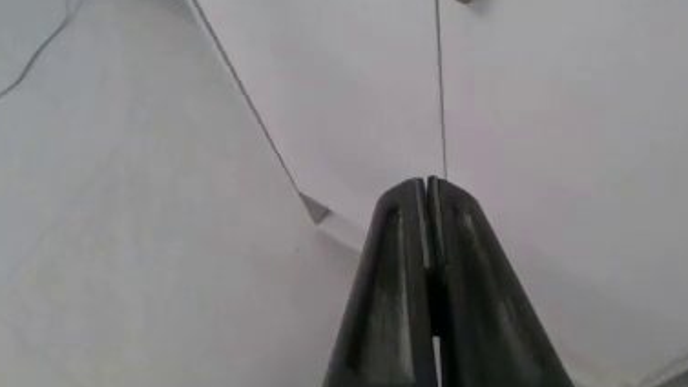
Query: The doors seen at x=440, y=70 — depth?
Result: 425 mm
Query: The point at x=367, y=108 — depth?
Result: 547 mm
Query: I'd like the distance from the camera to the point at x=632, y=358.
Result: 651 mm
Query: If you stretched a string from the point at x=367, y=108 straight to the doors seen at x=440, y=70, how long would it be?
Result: 131 mm
